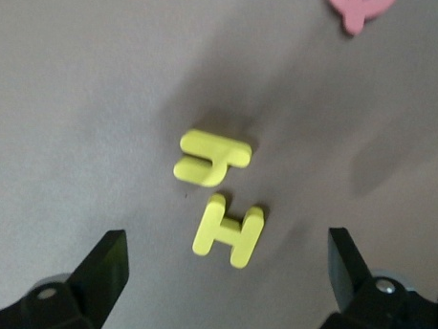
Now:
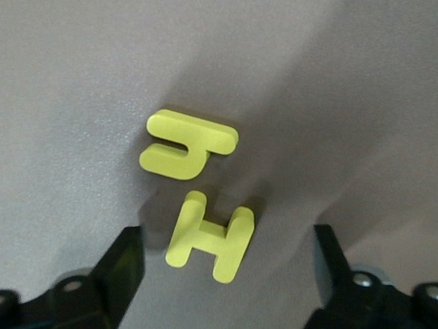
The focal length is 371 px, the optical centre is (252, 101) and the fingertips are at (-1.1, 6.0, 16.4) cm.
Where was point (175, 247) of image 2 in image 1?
[200, 239]
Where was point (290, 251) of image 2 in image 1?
[293, 242]
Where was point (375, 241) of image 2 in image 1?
[361, 235]
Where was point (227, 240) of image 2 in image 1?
[242, 234]
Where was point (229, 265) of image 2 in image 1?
[244, 253]
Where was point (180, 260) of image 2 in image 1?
[204, 249]
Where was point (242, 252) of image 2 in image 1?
[254, 243]
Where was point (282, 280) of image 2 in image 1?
[287, 266]
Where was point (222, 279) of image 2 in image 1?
[237, 265]
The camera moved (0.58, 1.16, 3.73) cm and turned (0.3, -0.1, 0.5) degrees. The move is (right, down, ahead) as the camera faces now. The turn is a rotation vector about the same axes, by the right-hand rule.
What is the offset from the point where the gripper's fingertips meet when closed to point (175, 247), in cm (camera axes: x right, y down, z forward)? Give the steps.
In image 1: (200, 239)
Lens distortion: small
Corrected for the turn = (200, 239) rotated by (-0.3, 0.1, -0.5) degrees = (202, 242)
Parallax in x = 202 - 175 = 27 px
Pixels from centre = 202 - 252 = -50 px
Depth = (focal length × move right - pixels from centre × move ahead) / parallax = (371 × 0.58 - (-50) × 3.73) / 27 = (215.18 - (-186.5)) / 27 = 401.68 / 27 = 14.9 cm
Right of the camera = (x - centre x) × depth / focal length = (175 - 252) × 14.9 / 371 = -3.1 cm
Down from the camera = (y - centre y) × depth / focal length = (247 - 101) × 14.9 / 371 = 5.9 cm
Offset = (right, down, depth) - fingertips = (-3.1, 5.9, 14.9) - (-1.1, 6.0, 16.4) = (-2.0, -0.1, -1.5) cm
Between the fingers? maybe
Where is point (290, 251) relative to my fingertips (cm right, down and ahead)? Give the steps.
In image 1: (293, 242)
Lens distortion: small
Corrected for the turn = (293, 242) rotated by (-0.3, 0.1, -0.5) degrees = (295, 244)
Parallax in y = 244 - 251 = -7 px, too small to triangulate
Depth ≈ 15.4 cm
Right of the camera = (x - centre x) × depth / focal length = (290 - 252) × 15.4 / 371 = 1.6 cm
Down from the camera = (y - centre y) × depth / focal length = (251 - 101) × 15.4 / 371 = 6.2 cm
Offset = (right, down, depth) - fingertips = (1.6, 6.2, 15.4) - (-1.1, 6.0, 16.4) = (2.7, 0.2, -1.0) cm
Between the fingers? maybe
